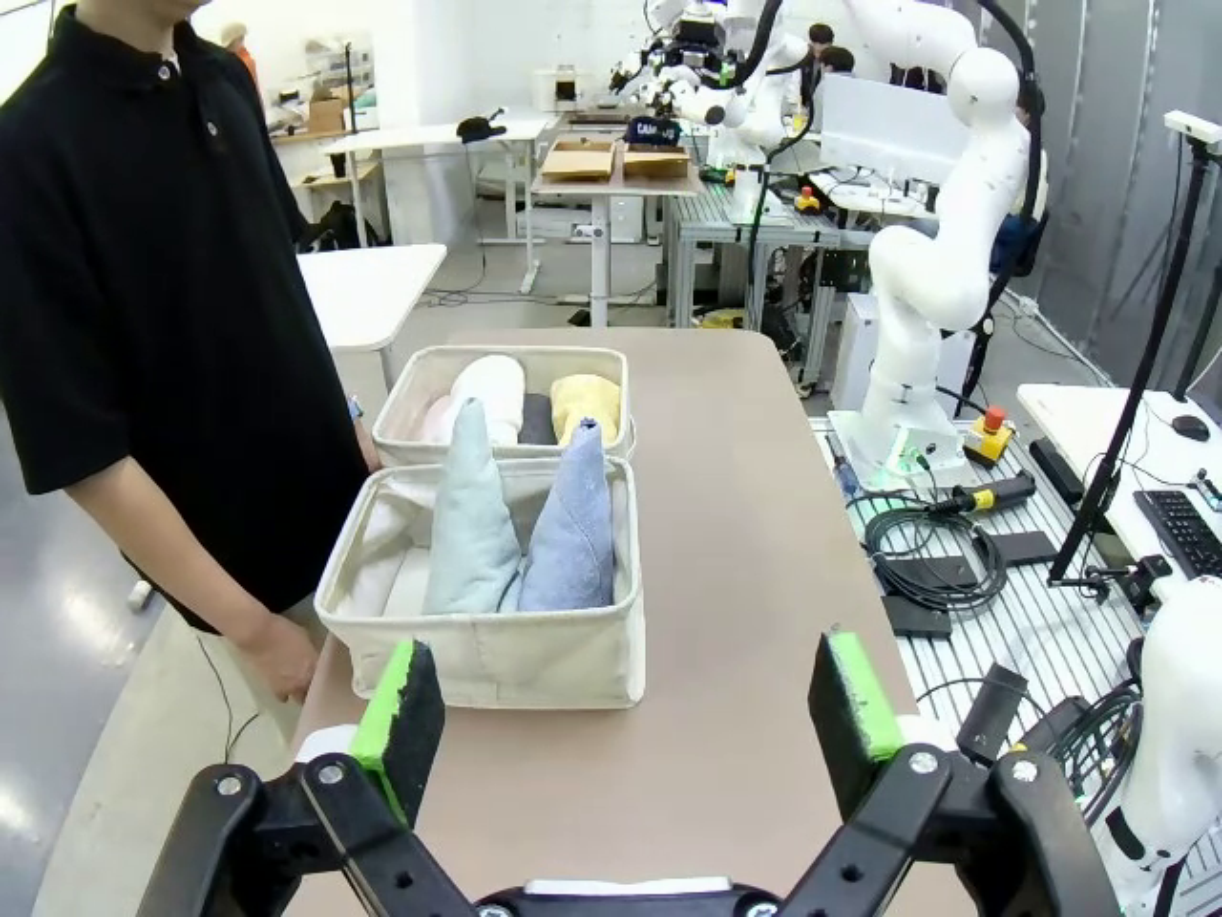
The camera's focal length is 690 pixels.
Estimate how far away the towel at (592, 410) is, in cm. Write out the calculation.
True size ≈ 8.3 cm
Opposite edges: (552, 410), (619, 410)
Size in the image = 619 - 552 = 67 px
Depth = focal length · true size / size in the image = 690 · 8.3 / 67 = 85.5 cm
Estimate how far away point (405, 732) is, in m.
0.116
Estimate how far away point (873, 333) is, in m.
2.409
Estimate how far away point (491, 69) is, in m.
3.891
